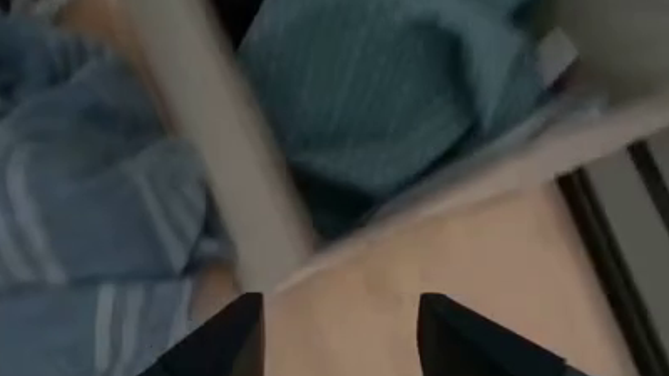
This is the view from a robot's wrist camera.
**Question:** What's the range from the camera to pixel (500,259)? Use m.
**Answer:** It's 0.479 meters away.

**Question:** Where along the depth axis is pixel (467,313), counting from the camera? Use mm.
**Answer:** It's roughly 95 millimeters from the lens.

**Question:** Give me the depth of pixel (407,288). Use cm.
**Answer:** Roughly 44.8 centimeters from the viewpoint.

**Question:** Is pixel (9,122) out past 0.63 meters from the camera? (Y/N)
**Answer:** N

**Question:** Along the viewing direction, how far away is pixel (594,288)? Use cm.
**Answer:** 49.8 centimeters.

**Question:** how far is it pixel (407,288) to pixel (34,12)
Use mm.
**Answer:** Approximately 373 millimeters.

